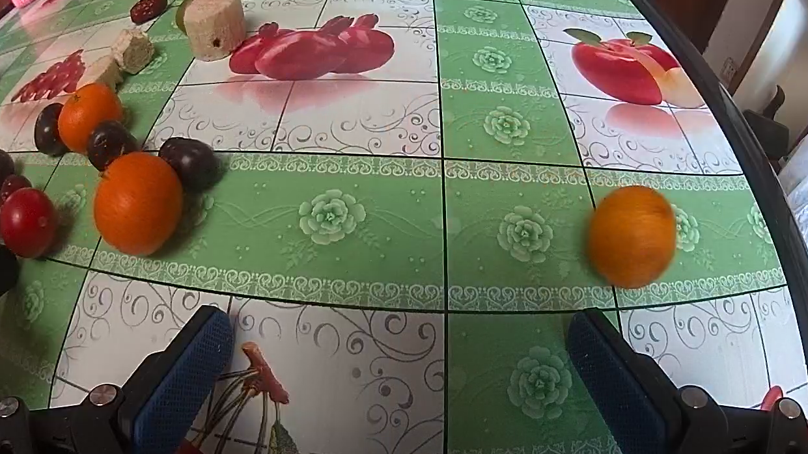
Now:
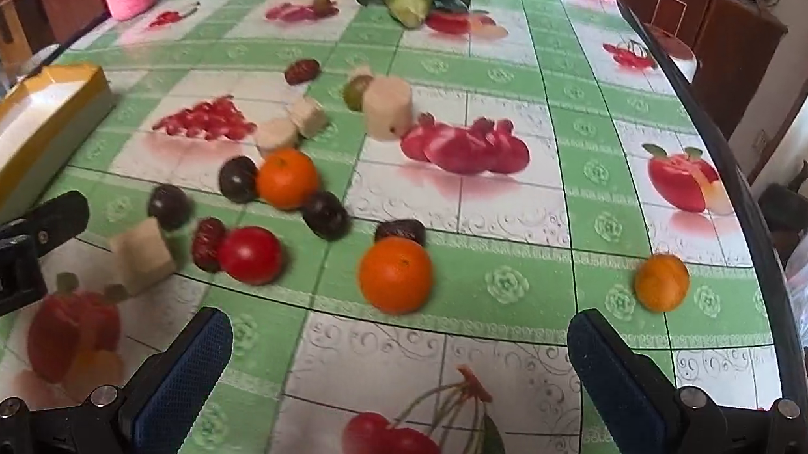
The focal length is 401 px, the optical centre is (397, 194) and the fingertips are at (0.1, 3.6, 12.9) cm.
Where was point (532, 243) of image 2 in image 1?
[380, 154]
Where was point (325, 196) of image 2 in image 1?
[108, 126]
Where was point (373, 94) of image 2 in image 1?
[194, 8]
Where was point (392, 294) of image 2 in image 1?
[128, 234]
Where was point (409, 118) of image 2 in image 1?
[240, 27]
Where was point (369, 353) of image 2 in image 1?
[138, 324]
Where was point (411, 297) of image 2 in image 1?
[150, 236]
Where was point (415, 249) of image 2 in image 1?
[160, 168]
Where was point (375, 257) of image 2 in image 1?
[110, 186]
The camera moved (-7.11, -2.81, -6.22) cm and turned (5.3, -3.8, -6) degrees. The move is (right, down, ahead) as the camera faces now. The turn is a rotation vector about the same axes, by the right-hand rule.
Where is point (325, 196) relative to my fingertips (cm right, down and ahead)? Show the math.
In image 1: (108, 126)
Lens distortion: too large to triangulate
Estimated depth ~ 20.4 cm
Right of the camera = (x - centre x) * depth / focal length = (325 - 397) * 20.4 / 401 = -3.7 cm
Down from the camera = (y - centre y) * depth / focal length = (196 - 194) * 20.4 / 401 = 0.1 cm
From the fingertips = (right, down, depth) - fingertips = (-3.7, 0.1, 20.4) - (0.1, 3.6, 12.9) = (-3.8, -3.5, 7.5) cm
Would closing now pinch that exact spot? no
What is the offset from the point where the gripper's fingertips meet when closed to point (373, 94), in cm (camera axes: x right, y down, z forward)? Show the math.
In image 1: (194, 8)
Lens distortion: too large to triangulate
Estimated depth ~ 25.8 cm
Right of the camera ~ -1.6 cm
Down from the camera ~ -6.6 cm
From the fingertips = (right, down, depth) - fingertips = (-1.6, -6.6, 25.8) - (0.1, 3.6, 12.9) = (-1.7, -10.2, 12.9) cm
Would closing now pinch that exact spot? no
